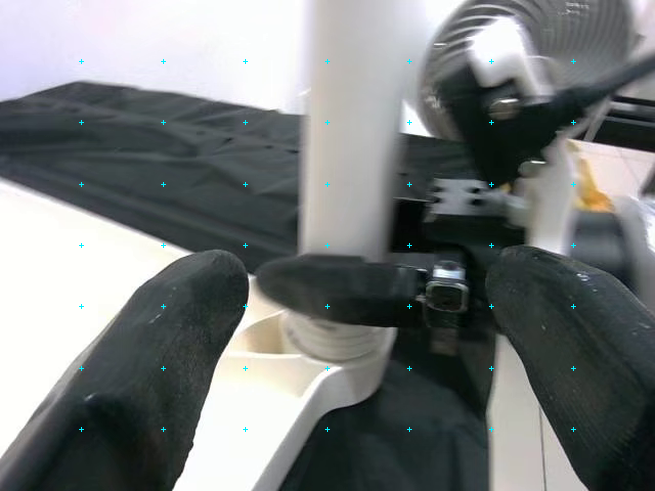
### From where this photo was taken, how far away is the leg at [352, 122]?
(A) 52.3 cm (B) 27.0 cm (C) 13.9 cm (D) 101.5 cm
(C)

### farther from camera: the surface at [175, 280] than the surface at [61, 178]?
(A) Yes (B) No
(B)

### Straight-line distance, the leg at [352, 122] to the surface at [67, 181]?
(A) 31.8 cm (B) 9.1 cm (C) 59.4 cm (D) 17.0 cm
(A)

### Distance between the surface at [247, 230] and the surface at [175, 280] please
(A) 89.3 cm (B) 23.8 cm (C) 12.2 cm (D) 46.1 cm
(B)

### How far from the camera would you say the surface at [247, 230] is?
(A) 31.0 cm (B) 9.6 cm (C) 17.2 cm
(A)

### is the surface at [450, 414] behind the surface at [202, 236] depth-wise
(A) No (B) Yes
(A)

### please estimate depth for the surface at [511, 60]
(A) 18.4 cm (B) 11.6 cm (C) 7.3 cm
(B)

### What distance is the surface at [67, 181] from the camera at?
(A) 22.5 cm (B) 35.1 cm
(B)

